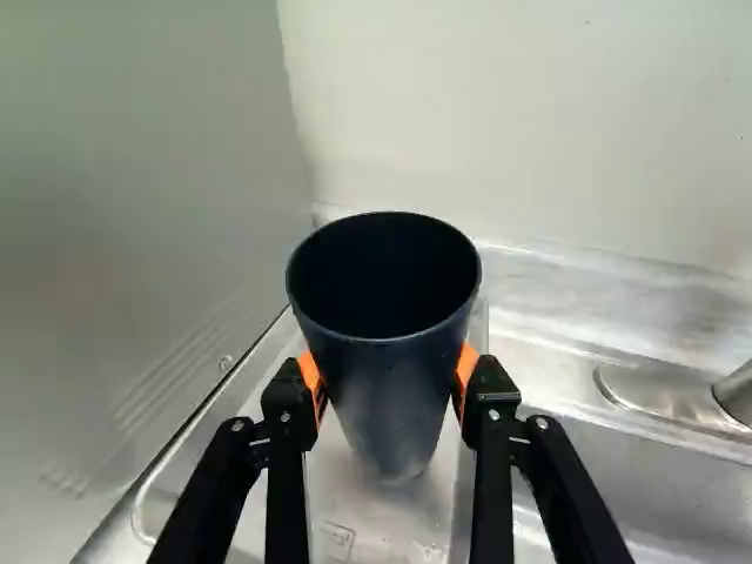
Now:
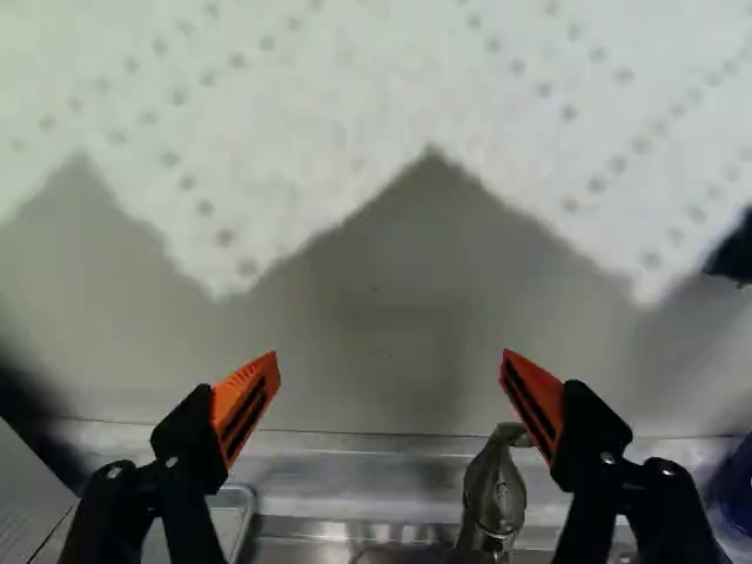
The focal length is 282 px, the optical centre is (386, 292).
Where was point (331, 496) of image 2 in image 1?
[555, 317]
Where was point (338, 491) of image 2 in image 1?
[566, 313]
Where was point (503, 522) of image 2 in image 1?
out of view
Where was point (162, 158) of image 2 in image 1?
out of view
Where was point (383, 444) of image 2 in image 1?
[648, 267]
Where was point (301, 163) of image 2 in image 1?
out of view
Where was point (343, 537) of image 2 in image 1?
[574, 350]
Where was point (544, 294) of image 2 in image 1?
out of view
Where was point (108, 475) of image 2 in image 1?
on the gripper
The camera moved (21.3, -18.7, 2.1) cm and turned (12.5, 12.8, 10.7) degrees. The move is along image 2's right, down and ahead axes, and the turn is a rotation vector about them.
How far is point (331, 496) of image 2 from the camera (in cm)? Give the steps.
Same point in image 1: (555, 317)
Lens distortion: small
Corrected for the turn = (555, 317) rotated by (-12.5, -12.8, -10.7) degrees = (489, 351)
Parallax in x = 489 - 331 = 158 px
Pixels from centre = 489 - 386 = 103 px
Depth = (focal length * move right - pixels from centre * move ahead) / parallax = (282 * 21.3 - 103 * 2.1) / 158 = (6006.6 - 216.3) / 158 = 5790.3 / 158 = 36.6 cm
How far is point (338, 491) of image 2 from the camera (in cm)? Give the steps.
Same point in image 1: (566, 313)
Lens distortion: small
Corrected for the turn = (566, 313) rotated by (-12.5, -12.8, -10.7) degrees = (497, 345)
Parallax in x = 497 - 338 = 159 px
Pixels from centre = 497 - 386 = 111 px
Depth = (focal length * move right - pixels from centre * move ahead) / parallax = (282 * 21.3 - 111 * 2.1) / 159 = (6006.6 - 233.1) / 159 = 5773.5 / 159 = 36.3 cm
